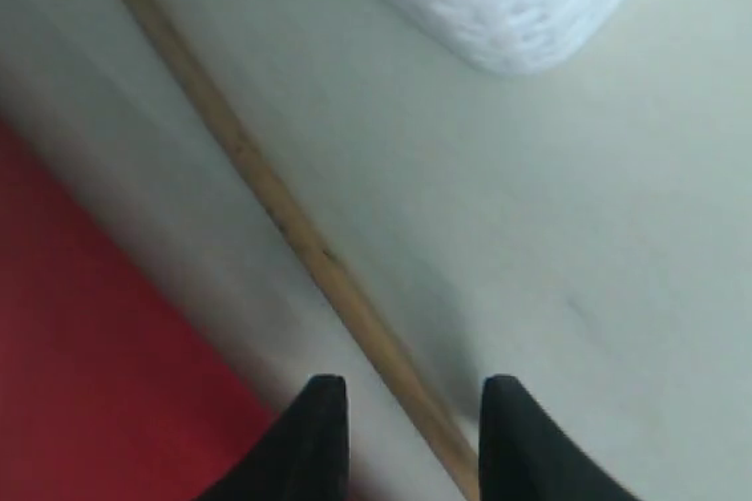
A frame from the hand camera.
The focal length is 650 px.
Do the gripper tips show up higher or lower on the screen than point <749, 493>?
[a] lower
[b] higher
b

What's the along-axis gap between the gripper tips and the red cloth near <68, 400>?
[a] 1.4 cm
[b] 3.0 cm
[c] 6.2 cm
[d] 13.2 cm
b

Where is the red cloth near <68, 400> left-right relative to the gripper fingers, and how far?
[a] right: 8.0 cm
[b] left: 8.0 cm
b

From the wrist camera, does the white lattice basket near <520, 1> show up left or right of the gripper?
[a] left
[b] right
b

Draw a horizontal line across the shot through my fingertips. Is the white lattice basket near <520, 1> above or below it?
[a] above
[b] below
a

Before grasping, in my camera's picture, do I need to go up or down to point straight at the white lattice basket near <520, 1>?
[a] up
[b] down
a

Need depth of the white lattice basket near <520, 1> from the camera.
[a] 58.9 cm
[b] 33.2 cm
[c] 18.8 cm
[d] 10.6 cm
d

